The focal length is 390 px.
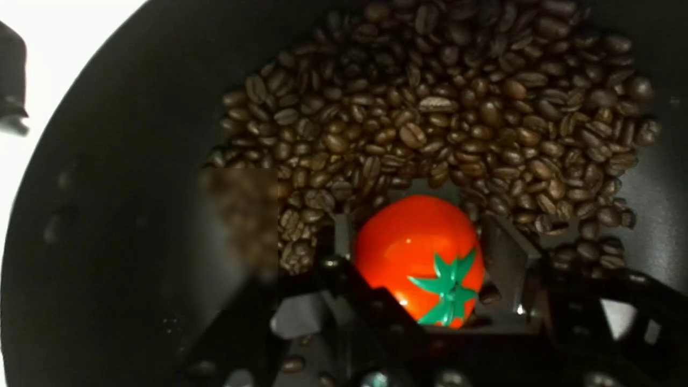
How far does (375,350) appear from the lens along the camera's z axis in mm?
87

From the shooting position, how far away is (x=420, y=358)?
78 mm

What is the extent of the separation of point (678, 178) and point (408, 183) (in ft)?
0.35

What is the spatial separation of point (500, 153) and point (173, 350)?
17.4cm

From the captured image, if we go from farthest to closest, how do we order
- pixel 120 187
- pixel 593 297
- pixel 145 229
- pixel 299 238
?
pixel 299 238, pixel 145 229, pixel 120 187, pixel 593 297

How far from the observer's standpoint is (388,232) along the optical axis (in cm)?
15.1

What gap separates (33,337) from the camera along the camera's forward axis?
118 millimetres

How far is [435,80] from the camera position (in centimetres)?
16.3

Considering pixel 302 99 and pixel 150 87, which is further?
pixel 302 99

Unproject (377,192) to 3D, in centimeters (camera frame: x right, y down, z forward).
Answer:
(1.6, -0.1, 18.2)

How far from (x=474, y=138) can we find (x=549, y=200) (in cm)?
4.4

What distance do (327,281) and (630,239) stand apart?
0.482ft

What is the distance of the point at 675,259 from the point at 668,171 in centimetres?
4.1

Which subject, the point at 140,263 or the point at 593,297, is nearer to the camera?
the point at 593,297

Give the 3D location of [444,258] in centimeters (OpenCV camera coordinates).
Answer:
(3.7, 2.4, 14.5)

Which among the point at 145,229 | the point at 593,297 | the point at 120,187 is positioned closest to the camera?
the point at 593,297

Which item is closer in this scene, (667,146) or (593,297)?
(593,297)

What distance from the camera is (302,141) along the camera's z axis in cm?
18.1

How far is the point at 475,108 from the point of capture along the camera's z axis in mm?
164

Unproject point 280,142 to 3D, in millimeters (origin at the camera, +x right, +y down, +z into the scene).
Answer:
(-29, -24, 182)

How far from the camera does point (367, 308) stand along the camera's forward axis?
95mm

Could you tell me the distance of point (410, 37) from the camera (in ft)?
0.52

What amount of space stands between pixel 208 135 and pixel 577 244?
0.572ft
